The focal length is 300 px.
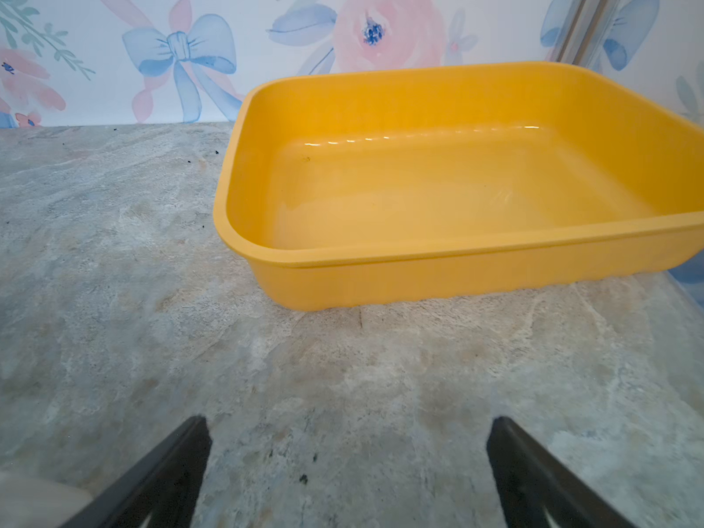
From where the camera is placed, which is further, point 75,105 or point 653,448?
point 75,105

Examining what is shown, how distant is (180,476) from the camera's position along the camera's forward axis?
8.1cm

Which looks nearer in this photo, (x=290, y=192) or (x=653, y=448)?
(x=653, y=448)

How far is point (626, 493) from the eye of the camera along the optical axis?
0.146m

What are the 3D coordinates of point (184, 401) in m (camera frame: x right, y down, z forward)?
(-0.101, 0.077, 0.180)

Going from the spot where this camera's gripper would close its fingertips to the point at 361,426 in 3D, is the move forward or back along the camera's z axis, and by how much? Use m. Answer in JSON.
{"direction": "forward", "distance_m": 0.073}

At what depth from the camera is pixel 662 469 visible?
0.152 meters

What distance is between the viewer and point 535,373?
0.606 feet

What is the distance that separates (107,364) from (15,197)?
0.269m

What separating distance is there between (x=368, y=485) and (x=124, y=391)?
15.6cm

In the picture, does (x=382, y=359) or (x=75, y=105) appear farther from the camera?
(x=75, y=105)

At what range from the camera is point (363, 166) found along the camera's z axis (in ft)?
1.088

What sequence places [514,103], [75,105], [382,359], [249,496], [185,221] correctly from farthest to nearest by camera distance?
[75,105] → [514,103] → [185,221] → [382,359] → [249,496]

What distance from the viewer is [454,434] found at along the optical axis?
0.164 meters

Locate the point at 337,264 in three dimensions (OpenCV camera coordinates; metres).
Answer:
(-0.008, 0.000, 0.157)

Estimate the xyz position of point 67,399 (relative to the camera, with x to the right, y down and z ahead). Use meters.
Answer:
(-0.174, 0.077, 0.183)

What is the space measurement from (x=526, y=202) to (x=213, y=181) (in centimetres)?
33.1

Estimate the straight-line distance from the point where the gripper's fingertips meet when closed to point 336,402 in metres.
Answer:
0.087

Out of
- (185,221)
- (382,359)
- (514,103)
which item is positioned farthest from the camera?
(514,103)

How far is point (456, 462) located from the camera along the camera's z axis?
0.156 meters

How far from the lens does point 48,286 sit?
0.790 feet

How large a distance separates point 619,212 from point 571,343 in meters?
0.150

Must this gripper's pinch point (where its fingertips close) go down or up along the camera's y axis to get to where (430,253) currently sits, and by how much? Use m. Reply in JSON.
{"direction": "up", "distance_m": 0.056}

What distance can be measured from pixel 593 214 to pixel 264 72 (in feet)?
1.300

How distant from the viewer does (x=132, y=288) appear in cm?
23.7

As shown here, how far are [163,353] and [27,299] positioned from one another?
0.437 feet

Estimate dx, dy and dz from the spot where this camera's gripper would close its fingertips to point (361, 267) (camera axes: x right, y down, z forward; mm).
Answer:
(3, -49, 71)
